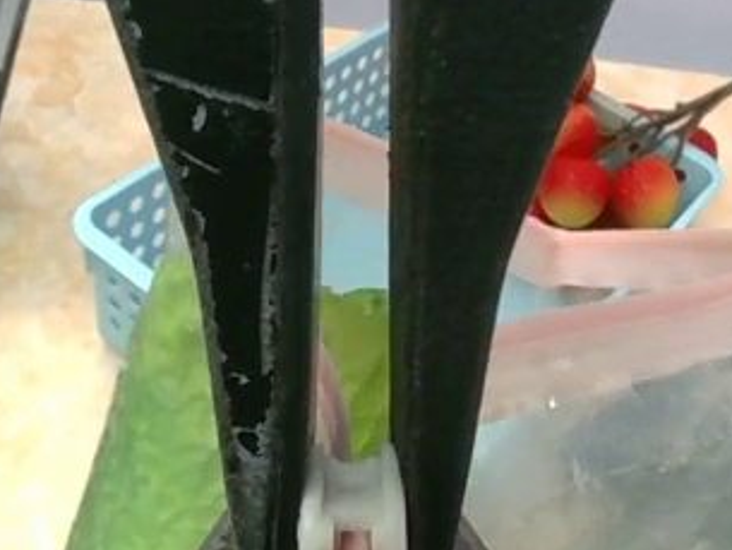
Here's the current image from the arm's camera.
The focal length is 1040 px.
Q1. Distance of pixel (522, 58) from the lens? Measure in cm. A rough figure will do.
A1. 7 cm, roughly.

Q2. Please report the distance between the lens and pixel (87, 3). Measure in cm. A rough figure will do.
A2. Around 73 cm.

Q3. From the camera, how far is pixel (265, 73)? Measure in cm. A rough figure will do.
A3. About 7 cm.

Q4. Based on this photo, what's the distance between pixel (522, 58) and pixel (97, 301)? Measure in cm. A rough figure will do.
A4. Roughly 45 cm in a straight line.

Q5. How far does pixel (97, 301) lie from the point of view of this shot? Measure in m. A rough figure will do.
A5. About 0.50 m.

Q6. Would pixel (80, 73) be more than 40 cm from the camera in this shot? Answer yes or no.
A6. Yes

